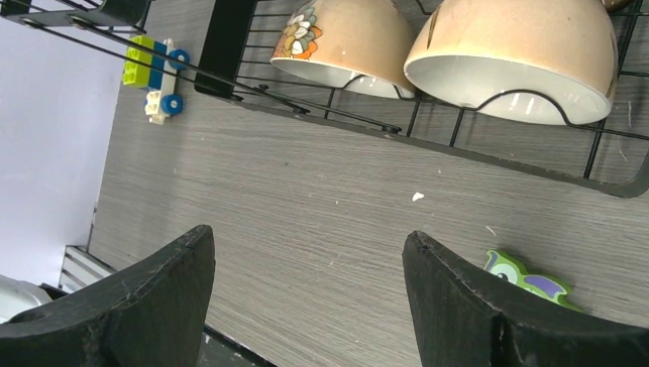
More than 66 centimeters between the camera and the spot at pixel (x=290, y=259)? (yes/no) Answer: No
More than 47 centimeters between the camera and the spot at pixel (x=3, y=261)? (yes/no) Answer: Yes
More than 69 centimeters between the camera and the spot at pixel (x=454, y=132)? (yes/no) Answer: No
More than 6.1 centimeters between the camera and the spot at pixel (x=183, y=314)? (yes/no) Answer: Yes
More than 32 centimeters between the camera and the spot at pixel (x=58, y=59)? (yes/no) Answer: Yes
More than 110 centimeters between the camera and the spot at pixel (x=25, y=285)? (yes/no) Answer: No
